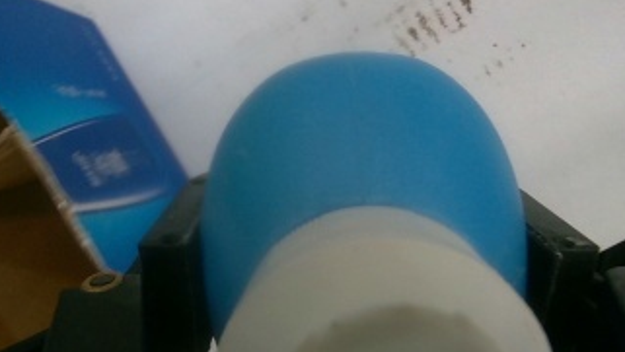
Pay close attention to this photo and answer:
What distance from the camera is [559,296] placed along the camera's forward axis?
75mm

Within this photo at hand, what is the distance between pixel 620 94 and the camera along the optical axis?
33.7 cm

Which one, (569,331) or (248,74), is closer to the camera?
(569,331)

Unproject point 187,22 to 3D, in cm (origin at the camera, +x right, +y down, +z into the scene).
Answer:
(-10.1, -12.4, 34.2)

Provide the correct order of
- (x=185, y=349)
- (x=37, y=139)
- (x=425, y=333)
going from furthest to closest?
(x=37, y=139) → (x=185, y=349) → (x=425, y=333)

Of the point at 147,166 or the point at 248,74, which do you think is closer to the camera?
the point at 147,166

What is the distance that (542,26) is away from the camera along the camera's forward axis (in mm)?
331

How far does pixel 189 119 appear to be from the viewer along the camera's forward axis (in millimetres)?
356

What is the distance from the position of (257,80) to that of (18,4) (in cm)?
16.5

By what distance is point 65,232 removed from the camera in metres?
0.326

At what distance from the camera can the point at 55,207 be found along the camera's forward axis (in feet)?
1.085

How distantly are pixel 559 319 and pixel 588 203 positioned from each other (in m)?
0.333

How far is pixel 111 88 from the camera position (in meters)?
0.310

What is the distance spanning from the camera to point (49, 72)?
246 mm

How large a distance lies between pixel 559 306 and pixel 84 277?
1.086 feet

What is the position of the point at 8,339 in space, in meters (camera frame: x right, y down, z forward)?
(-0.179, 0.096, 0.241)

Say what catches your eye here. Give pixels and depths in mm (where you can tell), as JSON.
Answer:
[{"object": "box", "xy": [102, 158], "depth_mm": 252}, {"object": "bottle", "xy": [361, 170]}]

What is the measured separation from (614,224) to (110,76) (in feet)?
1.394
